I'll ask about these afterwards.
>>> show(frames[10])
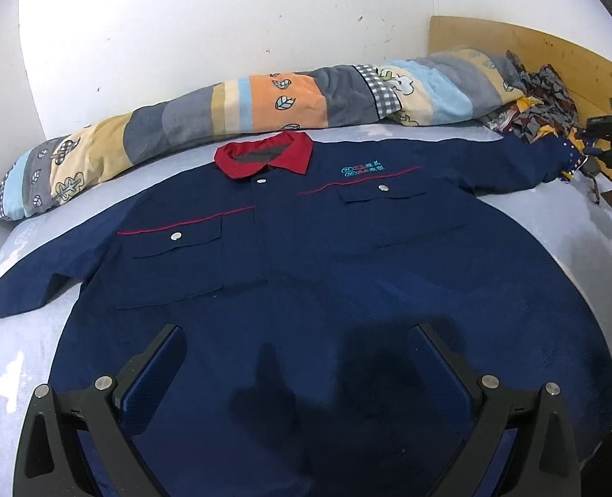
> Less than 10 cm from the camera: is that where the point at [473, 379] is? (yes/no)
yes
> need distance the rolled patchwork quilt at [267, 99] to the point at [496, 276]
53.9 cm
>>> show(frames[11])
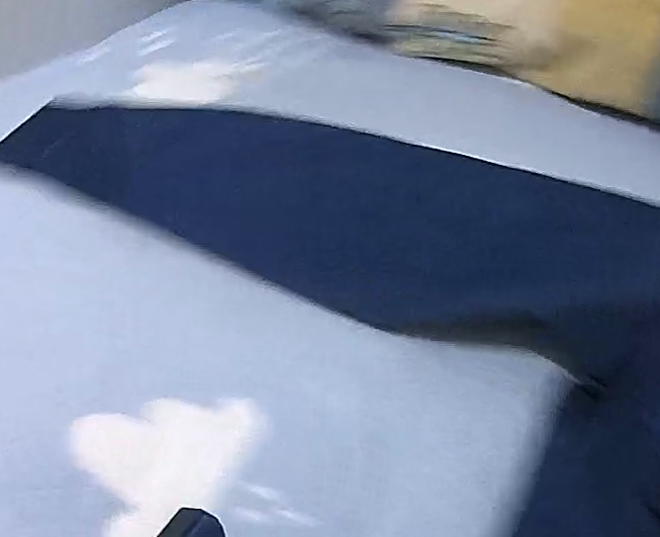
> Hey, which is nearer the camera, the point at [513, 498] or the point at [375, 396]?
the point at [513, 498]
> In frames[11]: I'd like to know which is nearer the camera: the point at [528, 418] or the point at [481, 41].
the point at [528, 418]
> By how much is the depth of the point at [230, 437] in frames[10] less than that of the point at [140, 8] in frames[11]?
59.7 cm
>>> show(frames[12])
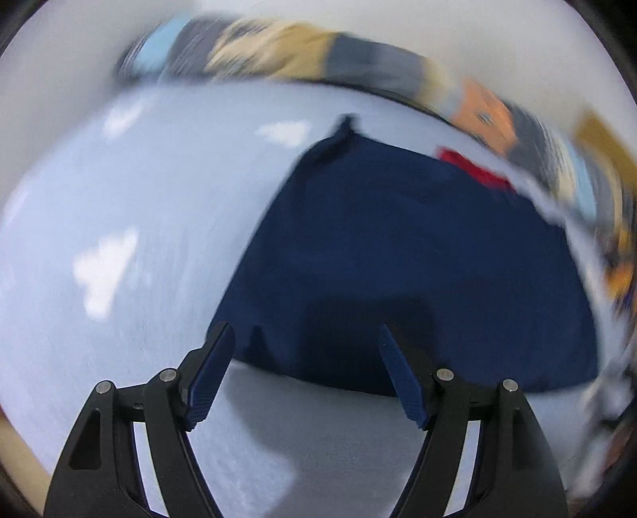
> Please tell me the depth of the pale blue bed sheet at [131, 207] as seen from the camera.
22.1 cm
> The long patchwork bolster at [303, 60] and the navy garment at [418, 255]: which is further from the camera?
the long patchwork bolster
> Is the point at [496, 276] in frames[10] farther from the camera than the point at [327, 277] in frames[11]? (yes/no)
no
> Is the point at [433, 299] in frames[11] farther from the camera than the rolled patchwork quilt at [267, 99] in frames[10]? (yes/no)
no
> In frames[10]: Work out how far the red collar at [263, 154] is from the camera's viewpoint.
44.5 cm
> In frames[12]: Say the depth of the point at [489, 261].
20.7 cm
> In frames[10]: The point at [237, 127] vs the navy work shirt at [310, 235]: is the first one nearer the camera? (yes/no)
no
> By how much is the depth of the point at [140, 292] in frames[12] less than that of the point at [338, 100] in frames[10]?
34.8 cm
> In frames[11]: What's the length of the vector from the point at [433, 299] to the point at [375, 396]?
6.9 cm
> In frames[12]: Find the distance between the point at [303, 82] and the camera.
45.1 cm
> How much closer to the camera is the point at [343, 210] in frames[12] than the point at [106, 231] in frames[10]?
8.7 cm
